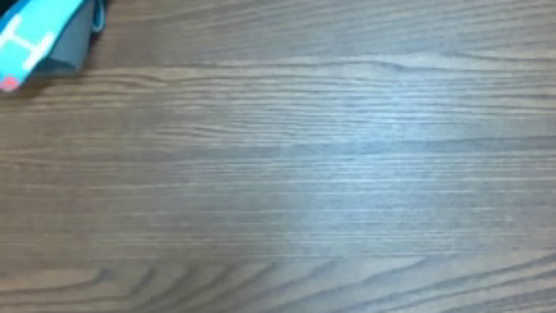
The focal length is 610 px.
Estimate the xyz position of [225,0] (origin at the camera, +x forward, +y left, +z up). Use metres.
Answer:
(0.511, 0.045, 0.133)

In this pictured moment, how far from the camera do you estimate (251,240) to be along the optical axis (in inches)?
19.36

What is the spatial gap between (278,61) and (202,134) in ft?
0.285

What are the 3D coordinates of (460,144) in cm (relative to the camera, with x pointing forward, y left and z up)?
(49.8, -14.7, 1.1)

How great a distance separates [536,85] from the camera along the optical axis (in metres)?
0.502

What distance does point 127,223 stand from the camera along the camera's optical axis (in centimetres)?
49.4

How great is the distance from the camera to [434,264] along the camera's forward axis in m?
0.489

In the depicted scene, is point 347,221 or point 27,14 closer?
point 27,14

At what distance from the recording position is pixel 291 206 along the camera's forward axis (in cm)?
49.4

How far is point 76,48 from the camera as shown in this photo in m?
0.453

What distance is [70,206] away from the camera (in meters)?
0.495

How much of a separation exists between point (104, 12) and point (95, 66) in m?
0.048

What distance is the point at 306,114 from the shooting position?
50.1 cm

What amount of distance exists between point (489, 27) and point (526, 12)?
0.036m

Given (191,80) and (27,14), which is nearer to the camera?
(27,14)

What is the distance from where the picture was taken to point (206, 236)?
1.615 ft

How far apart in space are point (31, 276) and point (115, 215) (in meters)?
0.080

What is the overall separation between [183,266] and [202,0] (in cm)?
21.9

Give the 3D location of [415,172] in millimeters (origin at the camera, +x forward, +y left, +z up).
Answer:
(496, -110, -12)

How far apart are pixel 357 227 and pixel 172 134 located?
0.165 m
